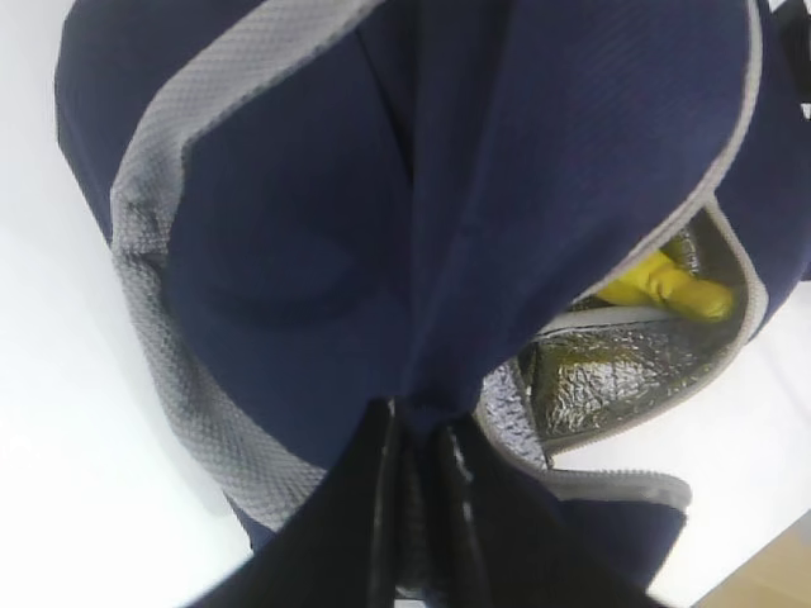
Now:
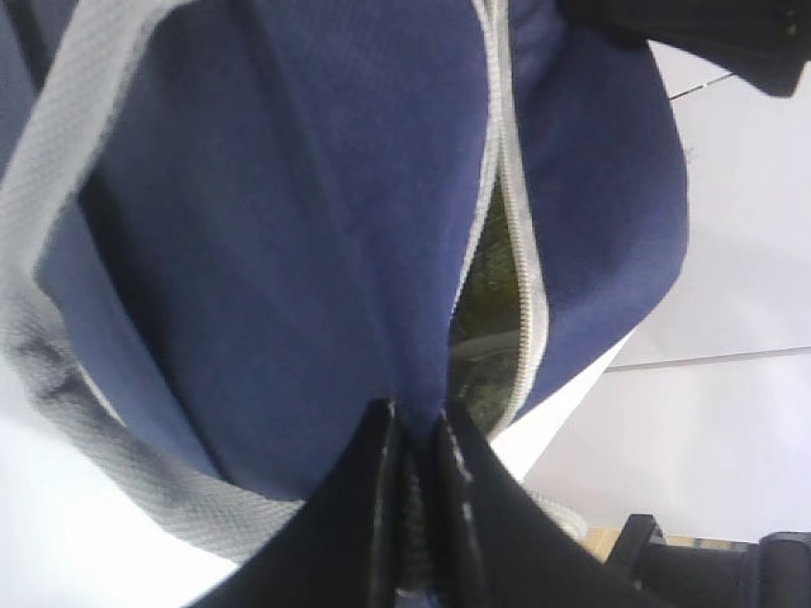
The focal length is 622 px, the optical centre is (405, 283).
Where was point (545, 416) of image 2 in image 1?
out of view
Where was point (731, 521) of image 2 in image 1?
out of view
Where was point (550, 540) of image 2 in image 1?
on the gripper
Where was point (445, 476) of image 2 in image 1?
on the gripper
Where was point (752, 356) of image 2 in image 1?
out of view
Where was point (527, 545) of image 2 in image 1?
on the gripper
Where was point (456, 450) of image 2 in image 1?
on the gripper
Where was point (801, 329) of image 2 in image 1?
out of view
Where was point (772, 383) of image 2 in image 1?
out of view
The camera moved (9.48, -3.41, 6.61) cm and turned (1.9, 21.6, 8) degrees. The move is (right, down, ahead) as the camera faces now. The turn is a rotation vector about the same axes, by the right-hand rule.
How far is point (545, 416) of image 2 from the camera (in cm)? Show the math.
Same point in image 1: out of view, so can't triangulate
Depth by eye ≈ 52.1 cm
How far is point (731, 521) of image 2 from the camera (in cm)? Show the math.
Same point in image 1: out of view, so can't triangulate
Depth by eye ≈ 95.0 cm
